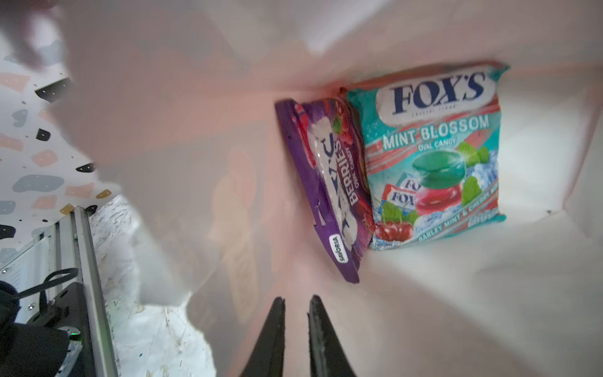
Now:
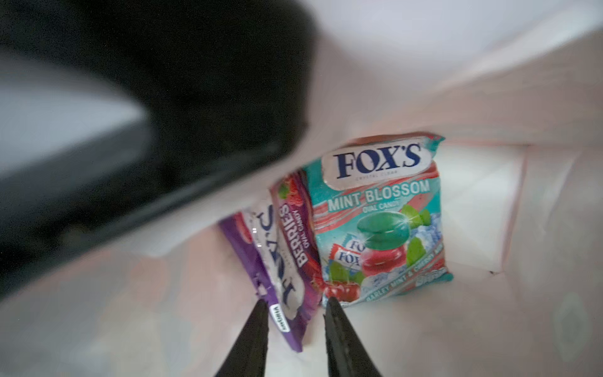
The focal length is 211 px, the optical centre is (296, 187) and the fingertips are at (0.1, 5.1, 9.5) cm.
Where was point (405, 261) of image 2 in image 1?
[460, 200]
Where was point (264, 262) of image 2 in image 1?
[326, 189]
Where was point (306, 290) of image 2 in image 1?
[359, 228]
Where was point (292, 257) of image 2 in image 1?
[345, 194]
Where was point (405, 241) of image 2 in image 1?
[461, 180]
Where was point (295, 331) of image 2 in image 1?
[352, 262]
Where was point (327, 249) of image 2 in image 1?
[380, 190]
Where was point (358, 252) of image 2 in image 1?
[413, 191]
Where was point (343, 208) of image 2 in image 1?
[398, 146]
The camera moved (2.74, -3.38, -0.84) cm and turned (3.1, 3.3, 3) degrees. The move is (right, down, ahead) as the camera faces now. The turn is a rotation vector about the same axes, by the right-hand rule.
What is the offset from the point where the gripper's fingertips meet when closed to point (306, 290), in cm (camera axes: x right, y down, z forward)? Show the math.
In image 1: (359, 228)
Lens distortion: small, but non-square pixels can throw off triangulation
Depth ~ 15.6 cm
Right of the camera ~ 0.7 cm
Down from the camera ~ 7.1 cm
Offset = (right, down, depth) - fingertips = (0.7, 7.1, 15.6) - (0.1, 5.1, 9.5) = (0.6, 2.0, 6.1) cm
Is that point where the fingertips would close? no
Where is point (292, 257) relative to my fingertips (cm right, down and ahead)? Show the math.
In image 1: (345, 194)
Lens distortion: small, but non-square pixels can throw off triangulation
Depth ~ 15.2 cm
Right of the camera ~ -0.3 cm
Down from the camera ~ 4.7 cm
Offset = (right, down, depth) - fingertips = (-0.3, 4.7, 15.2) - (0.1, 5.1, 9.5) = (-0.4, -0.4, 5.7) cm
Is that point where the fingertips would close? no
